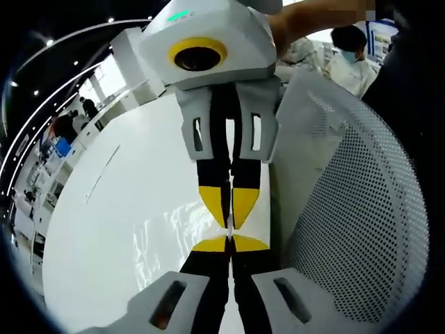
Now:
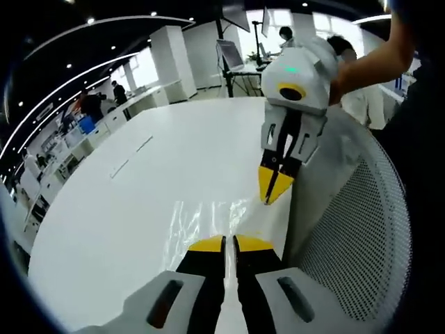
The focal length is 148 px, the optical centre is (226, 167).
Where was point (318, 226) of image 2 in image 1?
[307, 219]
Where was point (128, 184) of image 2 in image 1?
[102, 203]
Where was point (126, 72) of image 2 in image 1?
[93, 83]
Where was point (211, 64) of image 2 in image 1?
hidden
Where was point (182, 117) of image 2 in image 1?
[146, 118]
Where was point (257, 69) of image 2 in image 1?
hidden
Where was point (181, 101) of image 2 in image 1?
[149, 101]
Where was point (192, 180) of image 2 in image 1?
[158, 187]
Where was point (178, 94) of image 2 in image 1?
[147, 94]
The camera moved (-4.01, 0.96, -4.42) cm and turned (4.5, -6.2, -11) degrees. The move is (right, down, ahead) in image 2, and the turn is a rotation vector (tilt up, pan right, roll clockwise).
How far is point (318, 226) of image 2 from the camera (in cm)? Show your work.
Match in image 1: (307, 219)
Lens distortion: too large to triangulate
Depth by eye ≈ 20.4 cm
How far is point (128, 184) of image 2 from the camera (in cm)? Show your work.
Match in image 1: (102, 203)
Lens distortion: too large to triangulate
Depth by eye ≈ 38.5 cm
